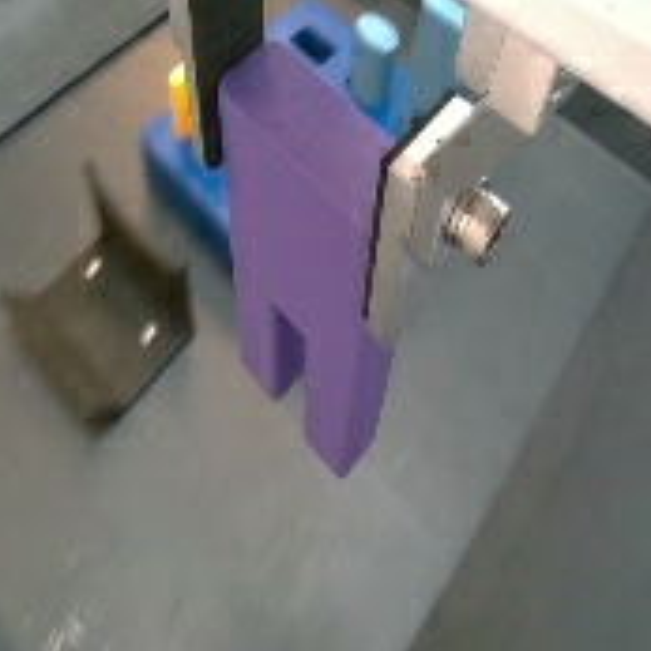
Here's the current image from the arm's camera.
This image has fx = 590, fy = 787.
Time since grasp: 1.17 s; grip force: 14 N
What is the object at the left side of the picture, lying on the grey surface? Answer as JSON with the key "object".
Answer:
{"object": "dark bent bracket-like piece"}
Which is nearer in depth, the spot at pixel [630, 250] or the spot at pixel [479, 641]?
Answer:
spot at pixel [479, 641]
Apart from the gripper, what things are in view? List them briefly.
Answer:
Purple two-pronged block, dark bent piece, blue base, light blue pegs, yellow peg, grey surface
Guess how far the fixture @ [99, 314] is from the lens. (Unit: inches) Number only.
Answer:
19.3
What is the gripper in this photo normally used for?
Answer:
Grasping and holding objects
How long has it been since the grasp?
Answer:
1.17 s
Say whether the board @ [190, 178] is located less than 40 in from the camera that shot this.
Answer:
yes
